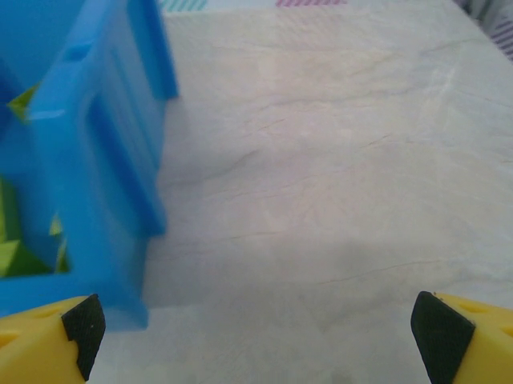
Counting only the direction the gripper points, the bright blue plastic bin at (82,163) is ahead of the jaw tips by 19 millimetres.
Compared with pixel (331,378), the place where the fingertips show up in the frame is higher.
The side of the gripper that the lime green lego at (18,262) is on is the left.
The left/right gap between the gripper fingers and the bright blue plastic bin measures 52 millimetres left.
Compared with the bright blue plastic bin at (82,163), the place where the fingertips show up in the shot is lower.
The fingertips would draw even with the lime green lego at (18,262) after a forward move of 51 millimetres.
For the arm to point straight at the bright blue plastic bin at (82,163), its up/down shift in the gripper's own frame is 39 millimetres up.
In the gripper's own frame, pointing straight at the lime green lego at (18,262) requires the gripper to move down.
